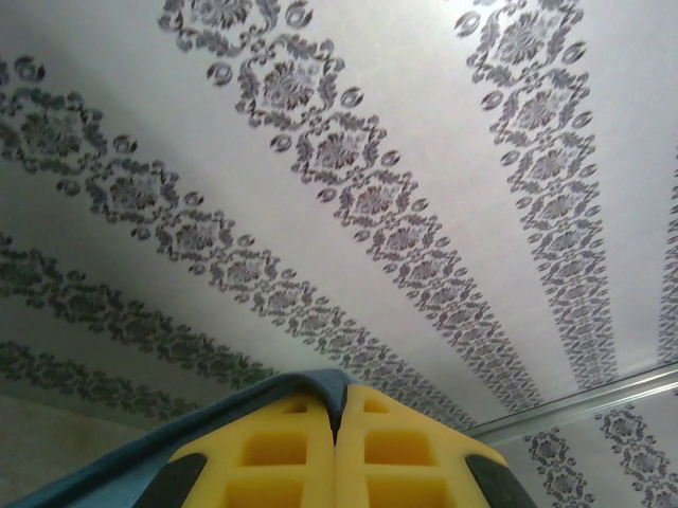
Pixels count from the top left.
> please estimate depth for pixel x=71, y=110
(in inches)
9.5
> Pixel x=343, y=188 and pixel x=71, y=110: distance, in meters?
0.184
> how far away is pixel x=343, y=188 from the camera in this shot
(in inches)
12.7
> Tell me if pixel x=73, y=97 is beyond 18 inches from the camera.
No.
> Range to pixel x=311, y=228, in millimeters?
349
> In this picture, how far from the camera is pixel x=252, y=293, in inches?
15.9
